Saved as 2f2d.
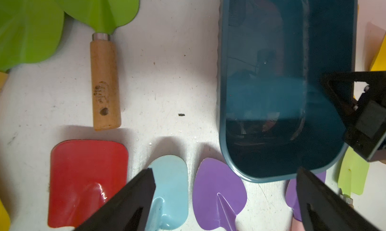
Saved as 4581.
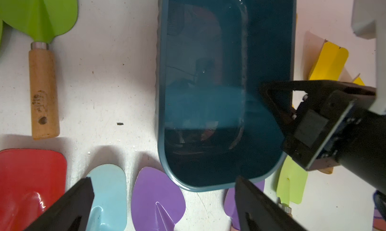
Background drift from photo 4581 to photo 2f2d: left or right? right
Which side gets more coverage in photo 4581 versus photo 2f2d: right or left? right
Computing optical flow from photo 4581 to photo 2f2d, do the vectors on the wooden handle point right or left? right
